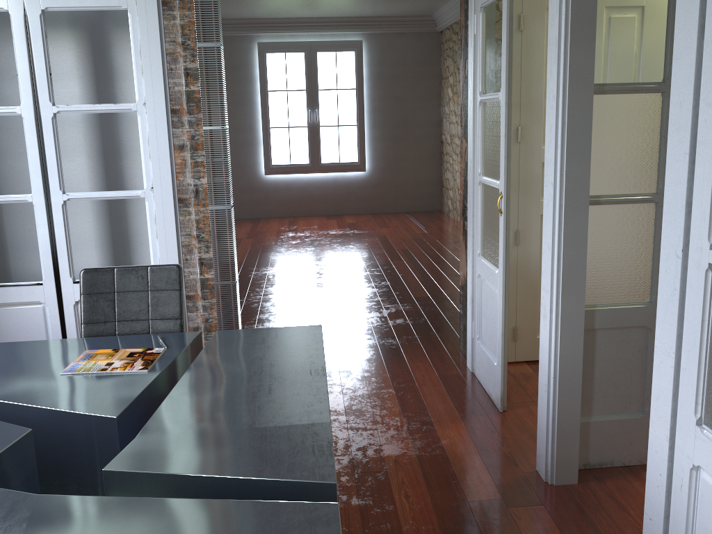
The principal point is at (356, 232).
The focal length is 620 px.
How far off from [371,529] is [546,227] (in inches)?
52.4

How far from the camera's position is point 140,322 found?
2.62m

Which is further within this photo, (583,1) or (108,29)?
(108,29)

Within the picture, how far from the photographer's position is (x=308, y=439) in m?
1.67

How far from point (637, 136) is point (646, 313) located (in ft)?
2.38

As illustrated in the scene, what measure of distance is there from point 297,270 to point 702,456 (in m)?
5.01

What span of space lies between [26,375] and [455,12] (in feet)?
24.4

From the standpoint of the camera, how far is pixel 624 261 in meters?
2.51

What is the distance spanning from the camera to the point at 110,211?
3.47m

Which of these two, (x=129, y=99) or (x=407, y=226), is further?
(x=407, y=226)

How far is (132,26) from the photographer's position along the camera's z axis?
2969 millimetres

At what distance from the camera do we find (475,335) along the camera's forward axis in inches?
141

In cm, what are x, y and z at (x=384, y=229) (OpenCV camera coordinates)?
(39, -5, 848)

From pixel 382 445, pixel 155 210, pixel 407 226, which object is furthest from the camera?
pixel 407 226

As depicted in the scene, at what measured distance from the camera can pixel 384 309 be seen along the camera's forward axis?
16.2ft

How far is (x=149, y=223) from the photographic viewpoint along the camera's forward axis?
10.3 ft

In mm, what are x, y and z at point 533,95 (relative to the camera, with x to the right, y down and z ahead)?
(1009, -778, 3498)

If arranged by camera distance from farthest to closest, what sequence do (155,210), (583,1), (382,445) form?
(155,210)
(382,445)
(583,1)

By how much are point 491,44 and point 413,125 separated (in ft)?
21.9

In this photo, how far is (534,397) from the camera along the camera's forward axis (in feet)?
10.9

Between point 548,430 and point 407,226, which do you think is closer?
point 548,430

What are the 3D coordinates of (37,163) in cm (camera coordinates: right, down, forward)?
(-158, -34, 305)

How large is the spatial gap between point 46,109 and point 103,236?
0.79 meters
